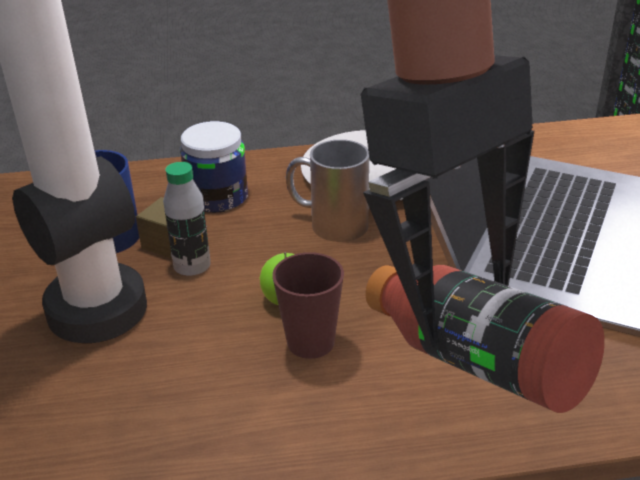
Q: What's the distance from my viewpoint to the cup located at (309, 310)?
A: 83.1 centimeters
Q: Is it more than 200 centimeters from the camera to the bottle located at (186, 221)? (Y/N)
A: N
Q: What's the z-distance of the jar located at (216, 164) from the camera?
A: 106.8 centimeters
Q: What distance separates the spot at (78, 32) from the camera?
A: 384.5 centimeters
Q: In this picture, how far from the camera is the spot at (67, 317)?
A: 89.1 centimeters
